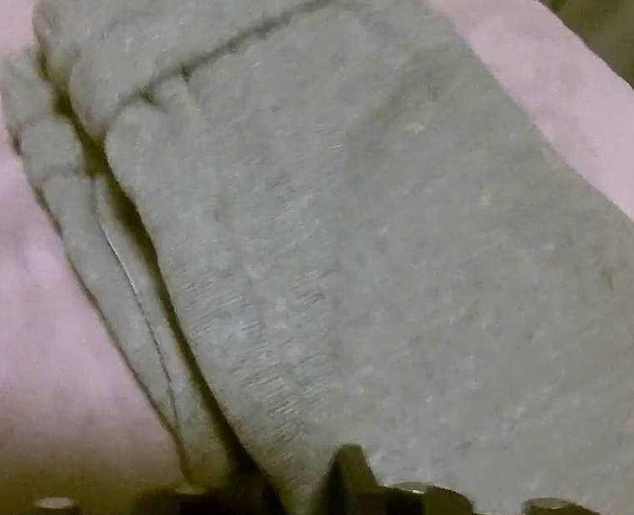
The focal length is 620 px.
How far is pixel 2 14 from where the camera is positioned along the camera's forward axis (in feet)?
0.70

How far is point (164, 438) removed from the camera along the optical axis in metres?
0.17

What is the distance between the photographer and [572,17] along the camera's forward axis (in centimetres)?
104.7

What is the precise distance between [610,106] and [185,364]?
1.126 ft

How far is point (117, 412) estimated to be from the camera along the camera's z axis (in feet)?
0.55

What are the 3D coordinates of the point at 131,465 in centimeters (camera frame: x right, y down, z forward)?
(-5.2, 5.7, 16.1)

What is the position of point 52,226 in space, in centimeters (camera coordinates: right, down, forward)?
(-8.4, -1.1, 18.6)

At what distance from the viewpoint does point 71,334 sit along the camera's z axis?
0.567 ft

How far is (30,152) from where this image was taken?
187 millimetres

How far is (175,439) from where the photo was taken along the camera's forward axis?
16.9 cm

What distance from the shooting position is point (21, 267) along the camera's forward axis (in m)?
0.18

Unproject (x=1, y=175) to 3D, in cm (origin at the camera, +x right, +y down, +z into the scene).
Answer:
(-10.4, -2.9, 18.6)

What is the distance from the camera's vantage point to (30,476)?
148mm

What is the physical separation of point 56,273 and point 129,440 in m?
0.06
